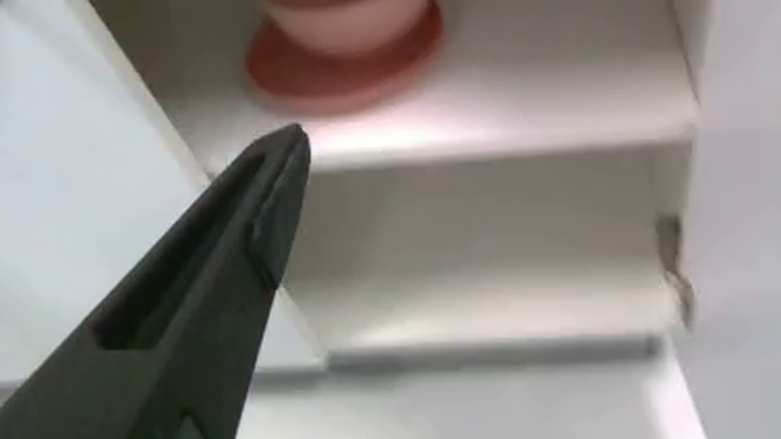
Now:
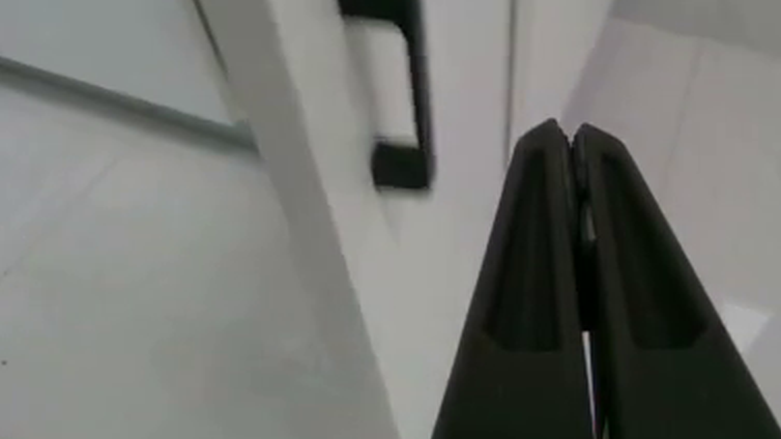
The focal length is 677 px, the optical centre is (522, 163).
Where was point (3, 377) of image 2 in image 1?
out of view
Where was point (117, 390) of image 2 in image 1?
out of view
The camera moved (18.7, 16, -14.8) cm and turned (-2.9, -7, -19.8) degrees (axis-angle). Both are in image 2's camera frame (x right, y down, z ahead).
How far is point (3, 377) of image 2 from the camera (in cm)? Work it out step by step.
In image 1: out of view, so can't triangulate
Depth ≈ 75.6 cm
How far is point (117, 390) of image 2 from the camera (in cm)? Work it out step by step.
In image 1: out of view, so can't triangulate
Depth ≈ 74.7 cm
